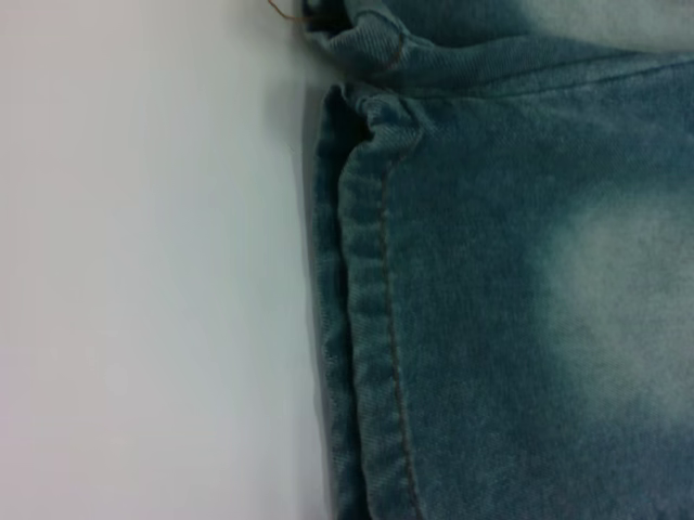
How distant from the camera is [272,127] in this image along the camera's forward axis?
19.0 cm

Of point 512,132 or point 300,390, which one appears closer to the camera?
point 300,390

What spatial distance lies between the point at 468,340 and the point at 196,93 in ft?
0.38

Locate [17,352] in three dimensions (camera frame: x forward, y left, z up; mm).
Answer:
(149, 72, -20)

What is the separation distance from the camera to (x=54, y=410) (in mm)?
152

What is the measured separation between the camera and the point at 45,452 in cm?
15.0

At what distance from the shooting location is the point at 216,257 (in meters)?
0.18

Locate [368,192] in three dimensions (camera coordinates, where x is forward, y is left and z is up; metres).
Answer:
(0.199, -0.009, 0.021)

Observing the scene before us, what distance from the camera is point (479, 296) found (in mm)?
226

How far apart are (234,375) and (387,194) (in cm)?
7.3

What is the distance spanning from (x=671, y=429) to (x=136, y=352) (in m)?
0.23

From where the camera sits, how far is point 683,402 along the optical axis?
0.28 m

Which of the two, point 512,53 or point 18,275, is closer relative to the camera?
point 18,275

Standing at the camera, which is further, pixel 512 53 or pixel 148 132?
pixel 512 53

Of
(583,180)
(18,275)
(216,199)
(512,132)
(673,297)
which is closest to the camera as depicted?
(18,275)

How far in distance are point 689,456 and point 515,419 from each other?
0.11 metres

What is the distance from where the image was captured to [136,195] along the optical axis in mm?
167

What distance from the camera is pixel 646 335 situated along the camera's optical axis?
276 millimetres

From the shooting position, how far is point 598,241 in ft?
0.87

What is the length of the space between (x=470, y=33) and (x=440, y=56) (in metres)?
0.05

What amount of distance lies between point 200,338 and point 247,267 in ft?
0.08

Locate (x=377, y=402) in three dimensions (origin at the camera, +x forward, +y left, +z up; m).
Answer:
(0.199, -0.011, -0.042)

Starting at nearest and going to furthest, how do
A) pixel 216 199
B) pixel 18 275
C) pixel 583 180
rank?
pixel 18 275, pixel 216 199, pixel 583 180
